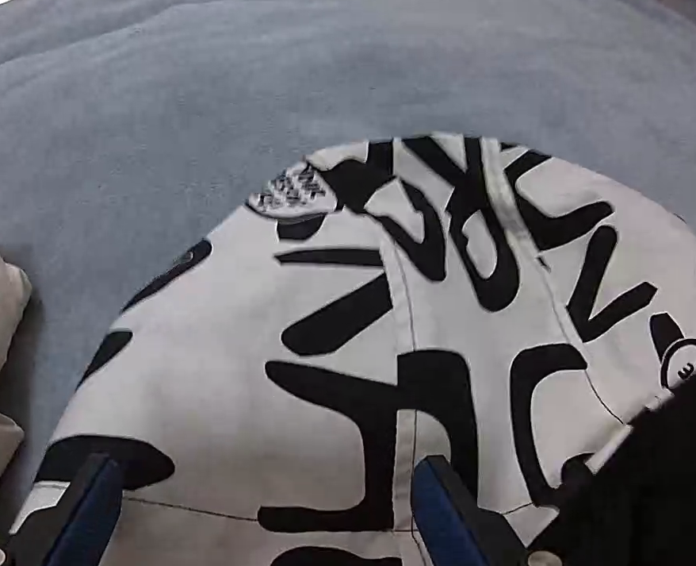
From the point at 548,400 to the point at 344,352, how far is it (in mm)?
67

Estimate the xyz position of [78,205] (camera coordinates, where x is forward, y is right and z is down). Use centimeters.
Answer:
(20.7, -12.6, -4.0)

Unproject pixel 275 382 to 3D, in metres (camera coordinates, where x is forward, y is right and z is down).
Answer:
(0.142, -0.021, 0.029)

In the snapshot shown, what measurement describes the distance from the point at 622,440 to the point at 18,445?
0.202 m

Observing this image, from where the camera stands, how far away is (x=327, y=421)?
137 mm

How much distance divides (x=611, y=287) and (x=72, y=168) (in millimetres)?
255

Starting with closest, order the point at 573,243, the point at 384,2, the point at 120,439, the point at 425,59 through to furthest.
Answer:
the point at 120,439 < the point at 573,243 < the point at 425,59 < the point at 384,2

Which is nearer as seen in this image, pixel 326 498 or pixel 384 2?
pixel 326 498

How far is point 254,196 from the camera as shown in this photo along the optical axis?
0.195 meters

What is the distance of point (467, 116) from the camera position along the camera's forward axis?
0.798 feet

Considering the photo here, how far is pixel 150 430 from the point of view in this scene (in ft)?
0.412

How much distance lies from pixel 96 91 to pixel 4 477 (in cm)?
24.8

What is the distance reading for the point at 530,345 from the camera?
15.4 cm

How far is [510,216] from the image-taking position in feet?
0.607

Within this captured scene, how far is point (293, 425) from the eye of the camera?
13.5 centimetres

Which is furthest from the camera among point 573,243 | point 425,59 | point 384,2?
point 384,2

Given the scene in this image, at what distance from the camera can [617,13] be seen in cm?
36.3

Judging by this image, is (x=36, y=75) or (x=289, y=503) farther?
(x=36, y=75)

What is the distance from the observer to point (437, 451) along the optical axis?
135 mm

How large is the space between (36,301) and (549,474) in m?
0.201

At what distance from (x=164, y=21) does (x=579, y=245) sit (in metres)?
0.345

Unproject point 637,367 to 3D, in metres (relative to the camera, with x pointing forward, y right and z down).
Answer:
(0.145, 0.100, 0.025)

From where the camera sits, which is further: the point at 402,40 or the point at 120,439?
the point at 402,40
